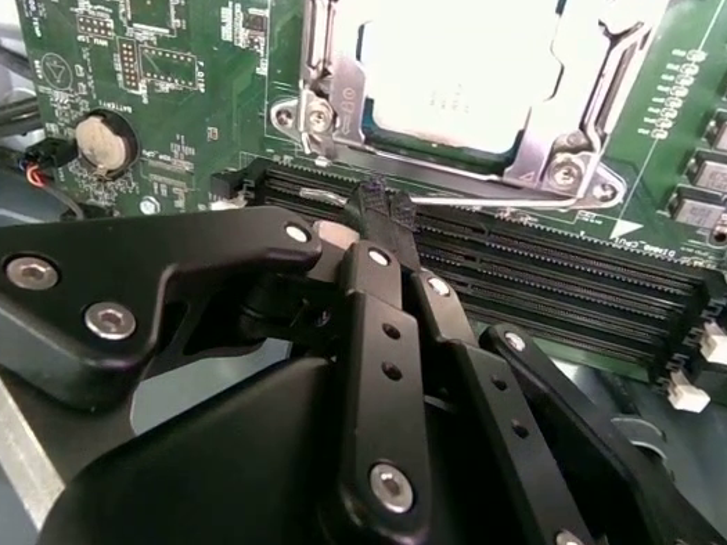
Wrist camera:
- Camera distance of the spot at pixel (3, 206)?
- 0.218 meters.
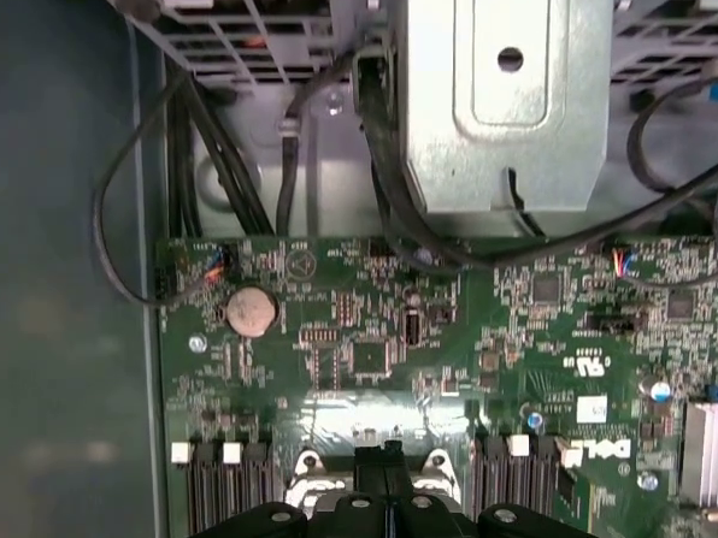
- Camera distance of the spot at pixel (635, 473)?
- 0.210 meters.
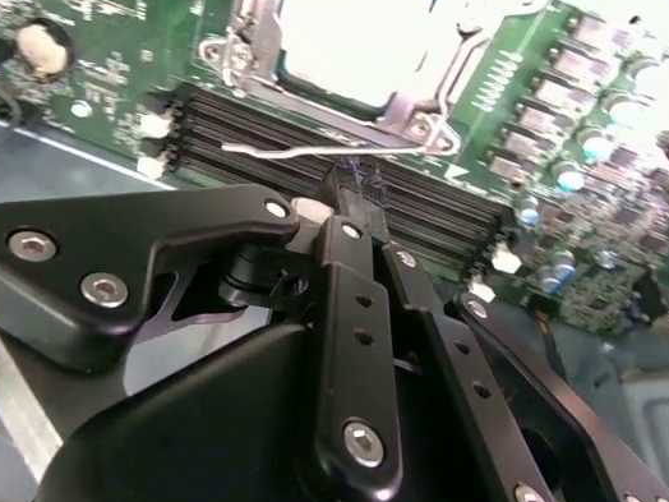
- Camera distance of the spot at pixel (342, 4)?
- 0.158 meters.
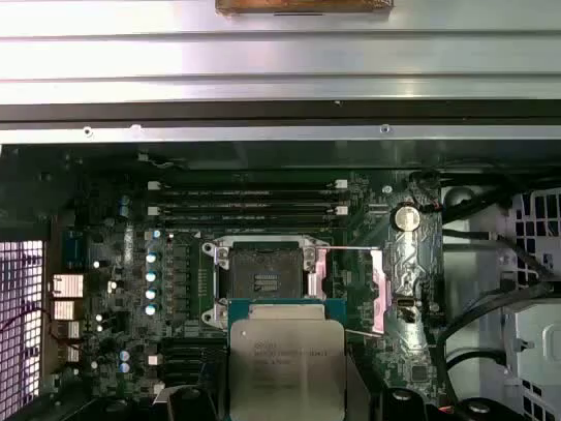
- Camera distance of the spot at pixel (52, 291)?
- 0.299 meters.
